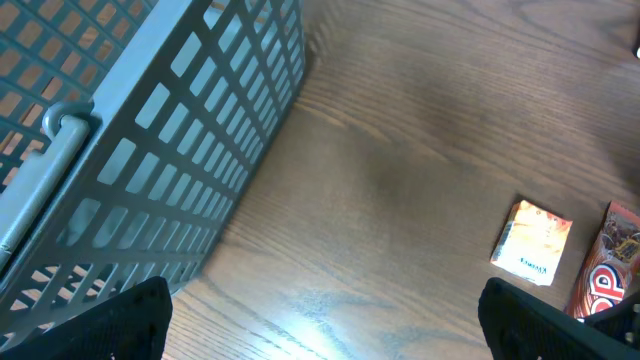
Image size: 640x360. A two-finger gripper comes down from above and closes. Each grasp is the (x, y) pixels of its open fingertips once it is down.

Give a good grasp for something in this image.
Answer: [[490, 224], [560, 264]]

